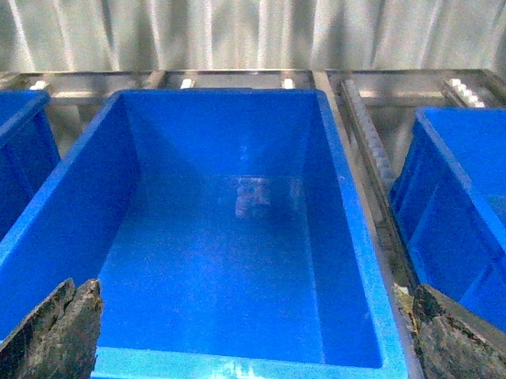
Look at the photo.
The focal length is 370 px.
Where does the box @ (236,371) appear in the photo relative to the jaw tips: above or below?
below
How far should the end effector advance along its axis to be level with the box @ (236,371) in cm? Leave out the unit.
7.9
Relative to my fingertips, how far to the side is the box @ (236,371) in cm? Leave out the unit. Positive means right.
-0.2
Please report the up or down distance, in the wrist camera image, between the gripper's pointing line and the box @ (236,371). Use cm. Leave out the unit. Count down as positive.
14.2
